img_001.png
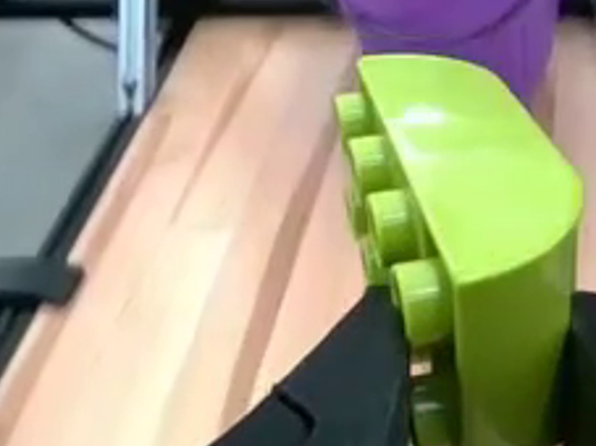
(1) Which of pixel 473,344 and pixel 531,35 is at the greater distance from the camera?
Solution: Pixel 531,35 is the more distant one.
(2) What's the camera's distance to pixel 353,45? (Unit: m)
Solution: Pixel 353,45 sits about 0.606 m away.
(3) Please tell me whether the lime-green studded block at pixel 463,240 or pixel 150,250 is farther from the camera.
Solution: Looks like pixel 150,250.
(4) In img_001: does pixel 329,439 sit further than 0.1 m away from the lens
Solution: no
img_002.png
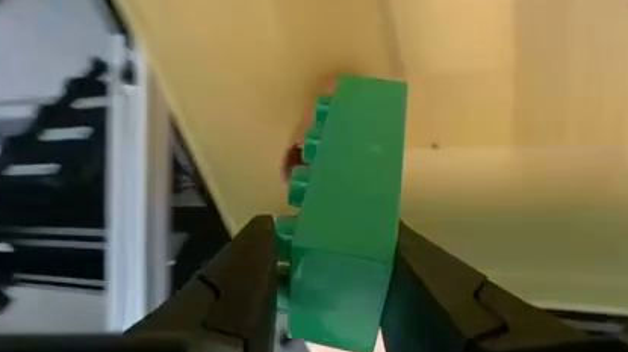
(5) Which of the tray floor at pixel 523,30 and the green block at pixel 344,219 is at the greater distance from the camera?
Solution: Probably the tray floor.
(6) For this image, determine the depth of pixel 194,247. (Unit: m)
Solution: Maybe 0.231 m.
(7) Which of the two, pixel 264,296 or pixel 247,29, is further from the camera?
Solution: I think pixel 247,29.
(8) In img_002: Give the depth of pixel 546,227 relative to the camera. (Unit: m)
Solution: Estimated at 0.194 m.
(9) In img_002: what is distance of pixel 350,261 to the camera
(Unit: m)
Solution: 0.089 m.
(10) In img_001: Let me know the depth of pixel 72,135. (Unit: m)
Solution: That's 2.001 m.
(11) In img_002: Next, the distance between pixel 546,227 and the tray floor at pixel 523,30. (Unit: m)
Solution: 0.075 m
